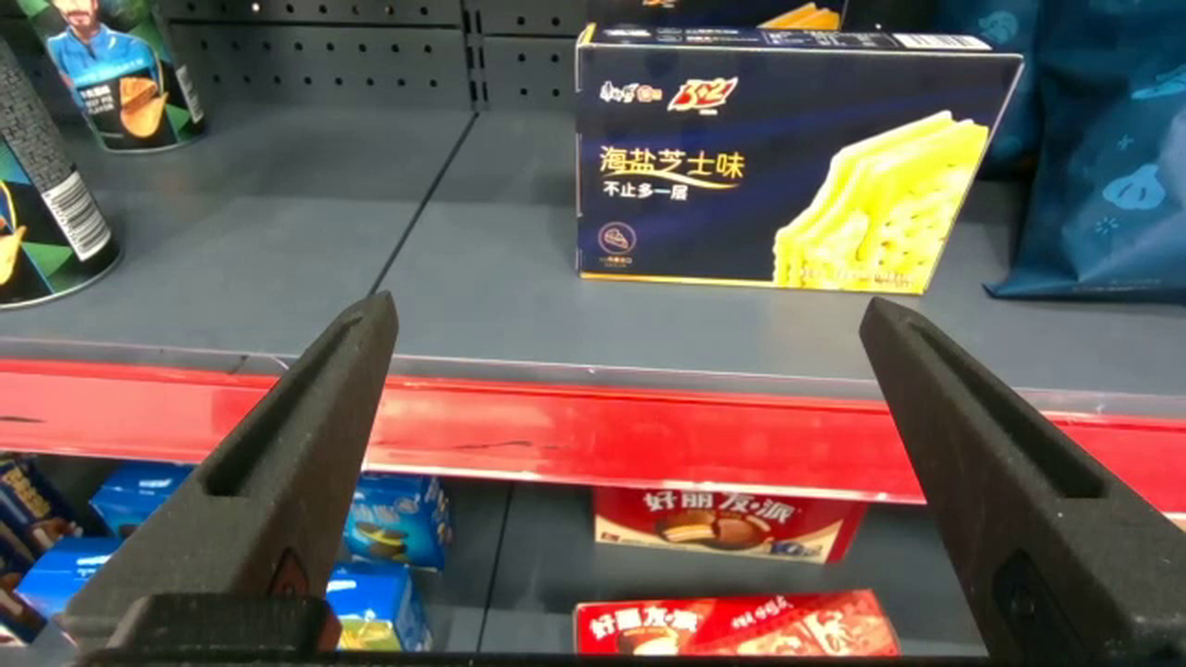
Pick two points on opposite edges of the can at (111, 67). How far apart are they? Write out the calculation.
Real size ≈ 6.8 cm
Edge pixels: (70, 91), (166, 37)
Size in pixels = √((166 - 70)² + (91 - 37)²) = 110 px
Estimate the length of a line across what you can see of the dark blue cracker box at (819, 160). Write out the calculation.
Real size ≈ 15.8 cm
Edge pixels: (579, 151), (977, 166)
Size in pixels = √((977 - 579)² + (166 - 151)²) = 398 px
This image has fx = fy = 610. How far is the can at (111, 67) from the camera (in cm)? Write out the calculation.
Distance = focal length × real size / size in pixels = 610 × 6.8 / 110 = 37.7 cm
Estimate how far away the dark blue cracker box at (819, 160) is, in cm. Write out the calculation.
Distance = focal length × real size / size in pixels = 610 × 15.8 / 398 = 24.2 cm
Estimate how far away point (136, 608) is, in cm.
6.0
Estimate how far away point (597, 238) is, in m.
0.274
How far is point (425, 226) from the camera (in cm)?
32.7
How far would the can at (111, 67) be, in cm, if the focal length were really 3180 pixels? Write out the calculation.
Distance = focal length × real size / size in pixels = 3180 × 6.8 / 110 = 196.6 cm
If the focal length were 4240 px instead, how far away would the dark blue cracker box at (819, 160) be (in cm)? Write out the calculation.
Distance = focal length × real size / size in pixels = 4240 × 15.8 / 398 = 168.3 cm
